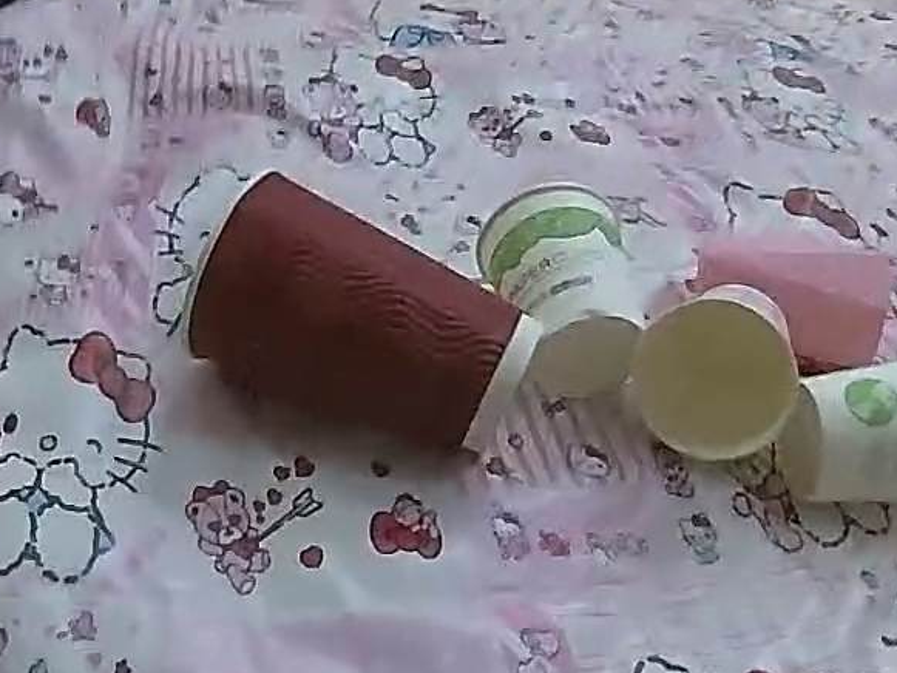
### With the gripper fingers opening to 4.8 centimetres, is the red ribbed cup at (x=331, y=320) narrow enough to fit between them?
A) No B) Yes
A

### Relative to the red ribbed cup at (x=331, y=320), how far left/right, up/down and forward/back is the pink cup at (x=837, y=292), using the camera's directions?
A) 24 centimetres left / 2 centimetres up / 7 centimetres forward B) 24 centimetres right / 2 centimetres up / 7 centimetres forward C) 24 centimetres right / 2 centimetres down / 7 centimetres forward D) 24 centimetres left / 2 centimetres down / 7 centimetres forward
B

